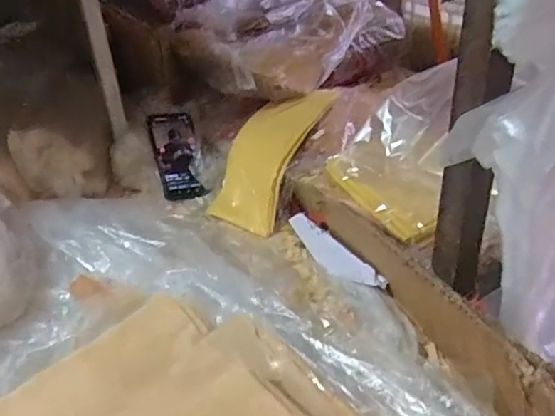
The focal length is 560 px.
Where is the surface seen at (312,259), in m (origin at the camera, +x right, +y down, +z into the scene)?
(0.049, 0.071, 0.768)

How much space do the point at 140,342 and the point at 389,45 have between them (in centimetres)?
80.4

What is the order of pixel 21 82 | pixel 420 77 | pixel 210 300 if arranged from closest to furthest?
pixel 210 300 < pixel 420 77 < pixel 21 82

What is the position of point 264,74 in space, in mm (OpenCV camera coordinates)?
(-21, -213, 889)

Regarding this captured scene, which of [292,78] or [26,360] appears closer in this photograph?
[26,360]

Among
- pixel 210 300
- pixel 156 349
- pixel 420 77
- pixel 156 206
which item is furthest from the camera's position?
pixel 156 206

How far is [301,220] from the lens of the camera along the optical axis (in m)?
0.815

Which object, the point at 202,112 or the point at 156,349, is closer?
the point at 156,349

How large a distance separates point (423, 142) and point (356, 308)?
0.237 m

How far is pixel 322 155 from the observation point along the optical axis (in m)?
0.826

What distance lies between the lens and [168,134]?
93.5 cm

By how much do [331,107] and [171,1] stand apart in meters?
0.454

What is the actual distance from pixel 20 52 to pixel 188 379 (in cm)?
85.9

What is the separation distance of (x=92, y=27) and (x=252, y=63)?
24.3 cm

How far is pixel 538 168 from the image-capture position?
395mm

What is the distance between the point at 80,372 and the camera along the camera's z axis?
0.610m

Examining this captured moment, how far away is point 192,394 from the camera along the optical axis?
57.0cm

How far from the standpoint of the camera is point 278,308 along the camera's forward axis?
0.652 m

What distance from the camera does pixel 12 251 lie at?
69.5 centimetres

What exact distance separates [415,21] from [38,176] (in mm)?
813

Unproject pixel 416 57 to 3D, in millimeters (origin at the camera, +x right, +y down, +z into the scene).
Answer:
(305, -330, 1219)

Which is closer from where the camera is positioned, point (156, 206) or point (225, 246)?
point (225, 246)

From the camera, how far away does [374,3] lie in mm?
1106
